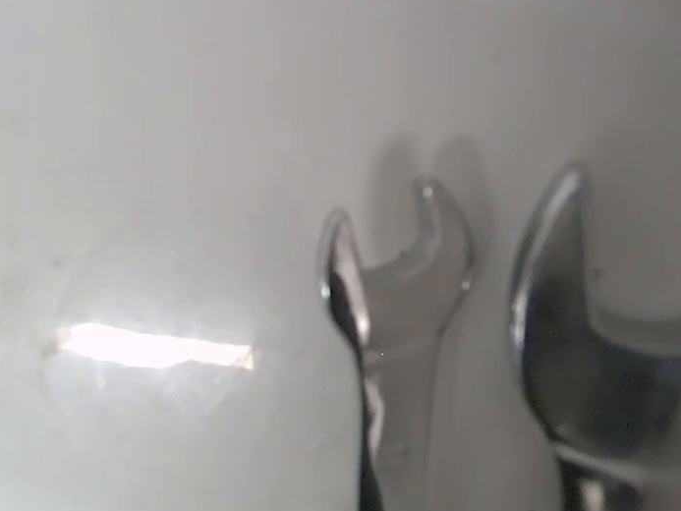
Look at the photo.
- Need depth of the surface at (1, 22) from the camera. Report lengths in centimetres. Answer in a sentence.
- The surface at (1, 22) lies at roughly 6.6 cm from the camera.
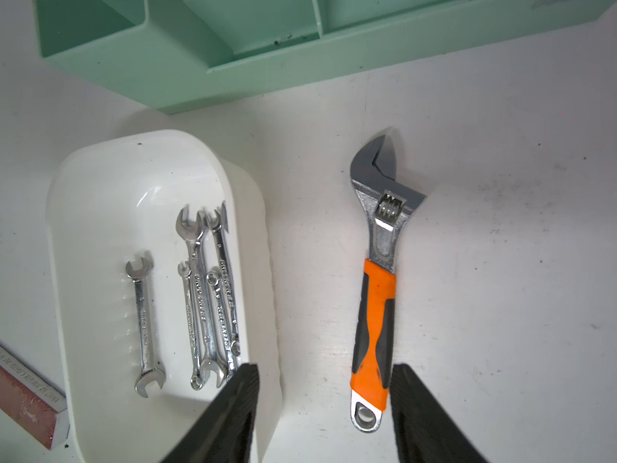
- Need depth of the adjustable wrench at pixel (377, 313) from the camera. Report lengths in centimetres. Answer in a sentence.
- The adjustable wrench at pixel (377, 313) lies at roughly 18.1 cm from the camera.
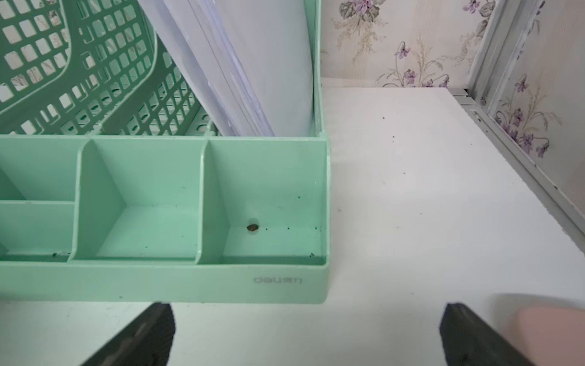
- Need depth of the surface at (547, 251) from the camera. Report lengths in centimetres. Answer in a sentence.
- The surface at (547, 251) lies at roughly 22.7 cm from the camera.
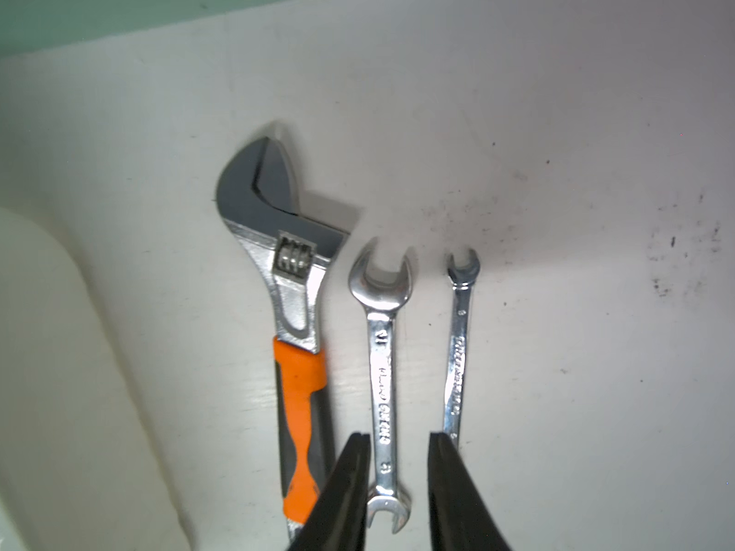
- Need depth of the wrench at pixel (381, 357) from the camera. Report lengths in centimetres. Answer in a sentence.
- The wrench at pixel (381, 357) lies at roughly 15.1 cm from the camera.
